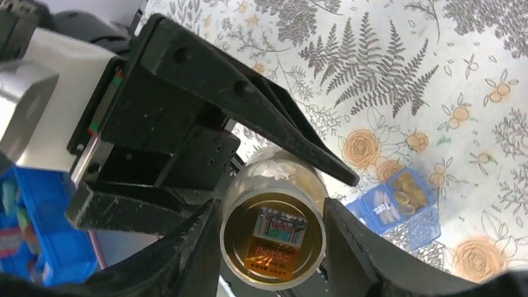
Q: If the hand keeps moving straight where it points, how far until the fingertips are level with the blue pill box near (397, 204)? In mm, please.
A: 103 millimetres
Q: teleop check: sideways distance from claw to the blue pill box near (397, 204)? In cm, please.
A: Right: 11.0 centimetres
